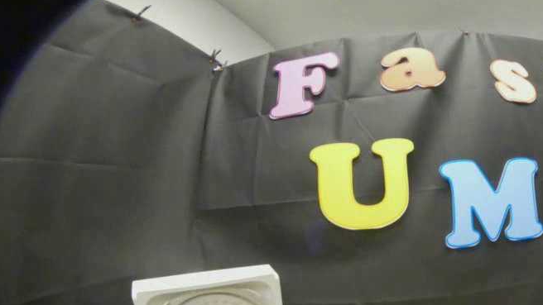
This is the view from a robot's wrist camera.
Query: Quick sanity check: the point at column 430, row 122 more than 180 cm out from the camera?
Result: no
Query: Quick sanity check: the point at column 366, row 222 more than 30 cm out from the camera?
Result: yes
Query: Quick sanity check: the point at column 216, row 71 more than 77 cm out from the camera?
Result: yes
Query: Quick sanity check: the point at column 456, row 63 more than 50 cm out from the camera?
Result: yes
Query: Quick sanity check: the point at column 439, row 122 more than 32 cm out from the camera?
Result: yes
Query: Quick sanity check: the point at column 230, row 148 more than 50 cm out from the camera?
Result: yes
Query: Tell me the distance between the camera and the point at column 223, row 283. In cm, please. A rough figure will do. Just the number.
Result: 37
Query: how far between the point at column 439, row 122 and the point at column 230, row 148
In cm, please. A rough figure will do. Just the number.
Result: 84
